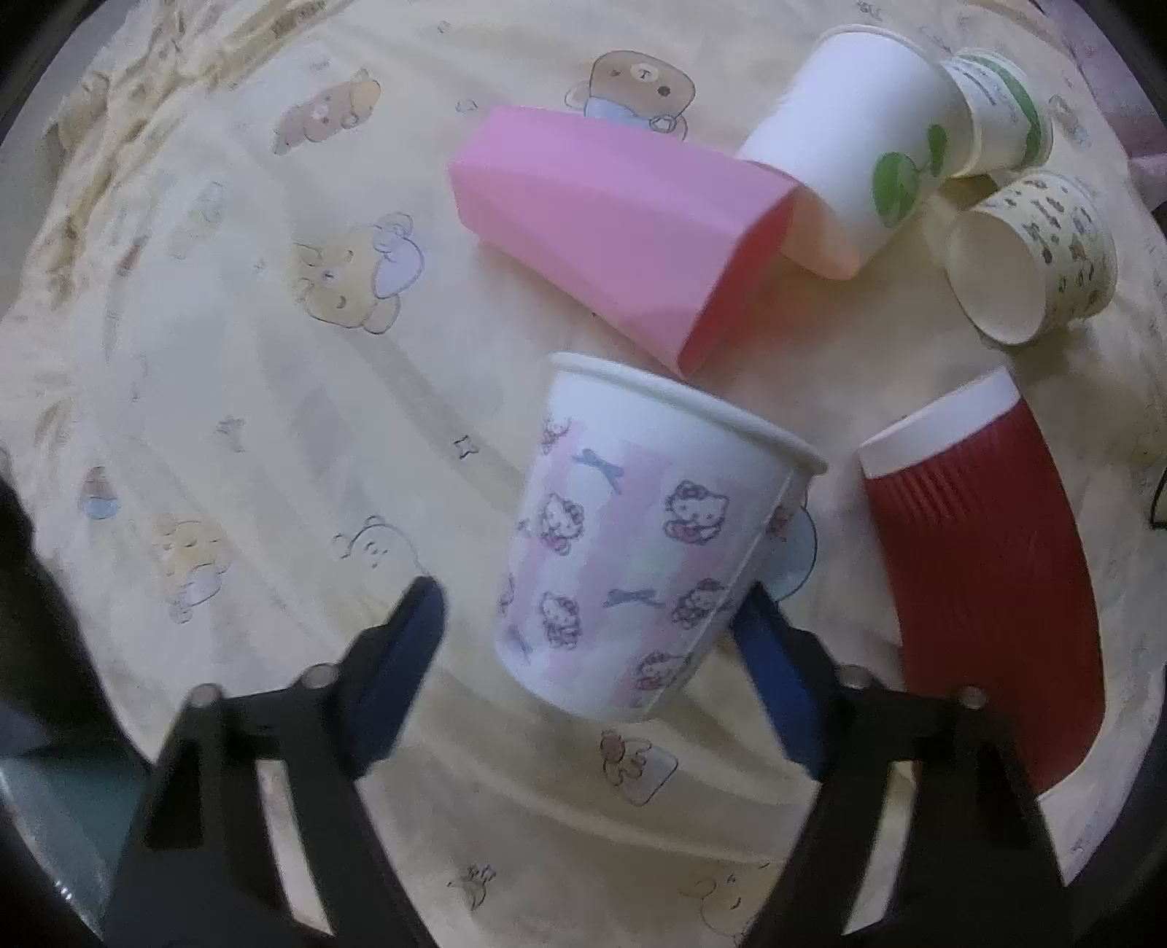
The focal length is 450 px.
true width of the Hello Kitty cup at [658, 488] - 0.052 m
